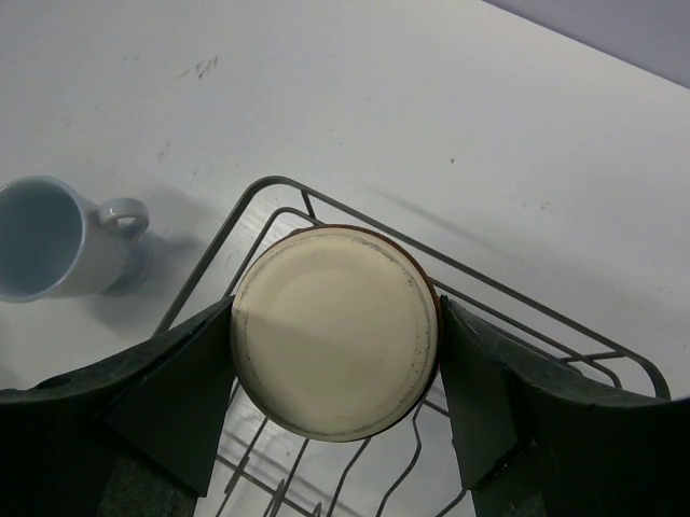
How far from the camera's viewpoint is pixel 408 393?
12.3 centimetres

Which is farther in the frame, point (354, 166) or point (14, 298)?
point (354, 166)

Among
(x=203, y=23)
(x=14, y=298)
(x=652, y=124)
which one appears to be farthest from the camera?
(x=203, y=23)

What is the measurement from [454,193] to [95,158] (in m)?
0.329

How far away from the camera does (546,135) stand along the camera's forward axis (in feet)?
1.145

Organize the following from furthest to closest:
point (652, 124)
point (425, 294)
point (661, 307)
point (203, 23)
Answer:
point (203, 23) → point (652, 124) → point (661, 307) → point (425, 294)

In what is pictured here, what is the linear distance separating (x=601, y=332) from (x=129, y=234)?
364mm

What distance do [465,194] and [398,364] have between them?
252mm

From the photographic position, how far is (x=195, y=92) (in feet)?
1.284

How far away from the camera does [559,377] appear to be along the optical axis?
81 mm

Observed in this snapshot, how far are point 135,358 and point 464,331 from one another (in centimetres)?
8.1

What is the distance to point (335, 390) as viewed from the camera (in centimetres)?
12.5

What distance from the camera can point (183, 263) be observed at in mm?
363

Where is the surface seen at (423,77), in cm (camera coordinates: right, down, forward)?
(6.1, -15.8, 37.0)

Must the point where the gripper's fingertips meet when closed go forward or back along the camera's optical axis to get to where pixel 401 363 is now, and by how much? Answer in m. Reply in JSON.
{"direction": "back", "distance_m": 0.026}

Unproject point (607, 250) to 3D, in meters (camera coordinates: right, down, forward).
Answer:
(0.198, -0.005, 0.328)

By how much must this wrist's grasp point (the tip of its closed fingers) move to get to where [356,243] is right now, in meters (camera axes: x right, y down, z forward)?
(0.006, -0.022, -0.023)

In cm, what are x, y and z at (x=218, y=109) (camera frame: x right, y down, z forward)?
(-12.4, -13.5, 38.6)

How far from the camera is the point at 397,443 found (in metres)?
0.319

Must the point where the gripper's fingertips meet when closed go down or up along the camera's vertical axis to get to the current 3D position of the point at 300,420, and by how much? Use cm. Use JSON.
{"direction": "down", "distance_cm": 3.0}

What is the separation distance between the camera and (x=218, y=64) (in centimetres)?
39.4

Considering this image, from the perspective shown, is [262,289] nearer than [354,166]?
Yes

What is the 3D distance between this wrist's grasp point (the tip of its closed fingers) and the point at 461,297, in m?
0.206

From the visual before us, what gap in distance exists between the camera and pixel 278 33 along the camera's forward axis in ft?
1.288

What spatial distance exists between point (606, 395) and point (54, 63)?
52.8 cm

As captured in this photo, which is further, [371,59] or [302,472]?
[371,59]

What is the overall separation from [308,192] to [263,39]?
158mm
